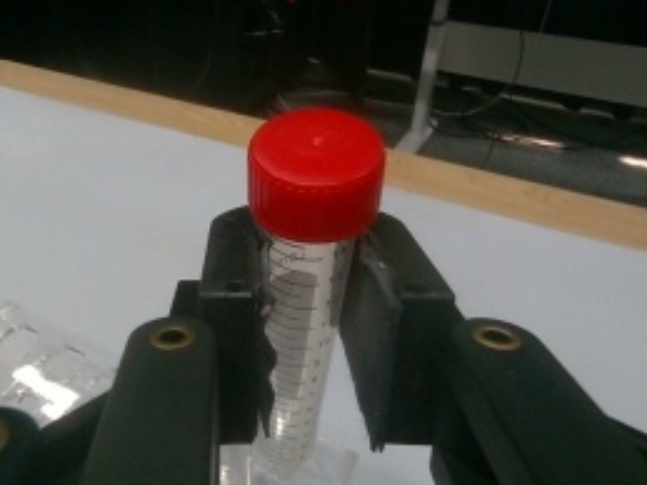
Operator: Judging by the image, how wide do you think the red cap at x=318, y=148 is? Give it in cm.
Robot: roughly 1.6 centimeters
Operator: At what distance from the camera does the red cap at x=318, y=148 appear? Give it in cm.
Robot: roughly 6.8 centimeters
